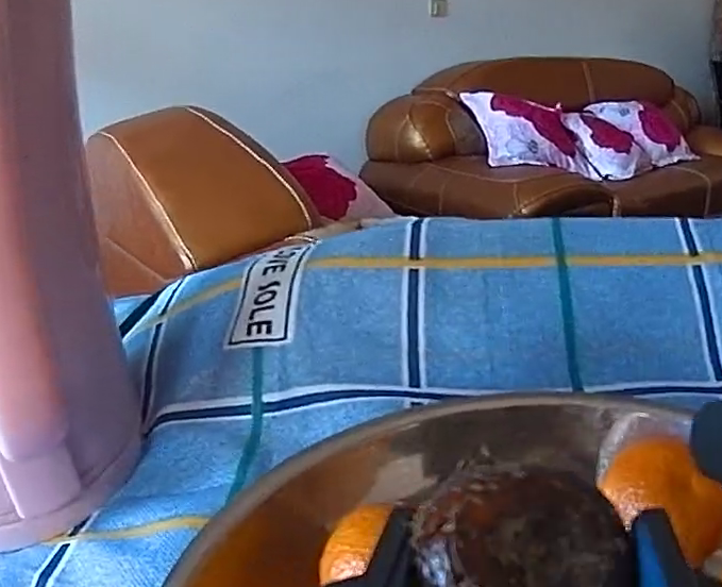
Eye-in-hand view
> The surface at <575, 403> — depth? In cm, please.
23.7 cm
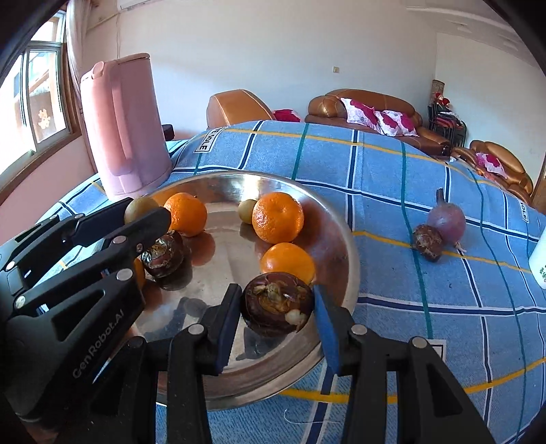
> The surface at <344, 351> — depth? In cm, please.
6.6 cm
